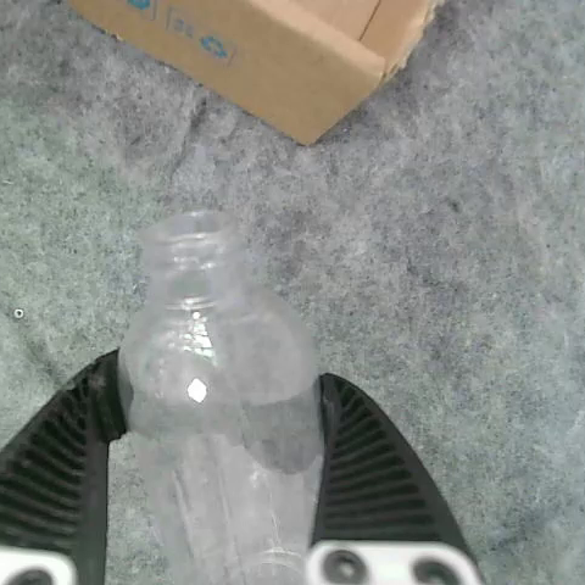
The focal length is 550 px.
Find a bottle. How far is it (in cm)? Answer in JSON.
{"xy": [217, 365], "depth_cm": 12.7}
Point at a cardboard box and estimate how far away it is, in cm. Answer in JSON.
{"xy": [299, 63], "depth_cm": 13.5}
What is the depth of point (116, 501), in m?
0.164
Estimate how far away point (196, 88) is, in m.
0.175
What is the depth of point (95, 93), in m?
0.171
